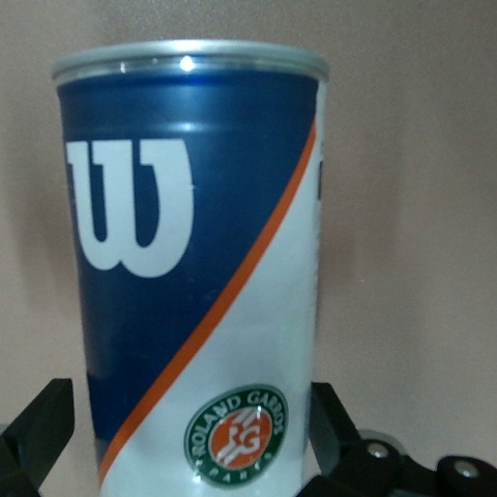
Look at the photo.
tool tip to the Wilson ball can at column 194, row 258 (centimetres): 9.8
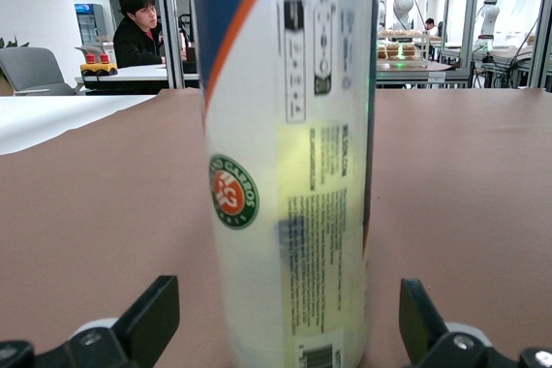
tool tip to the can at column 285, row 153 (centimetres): 7.1
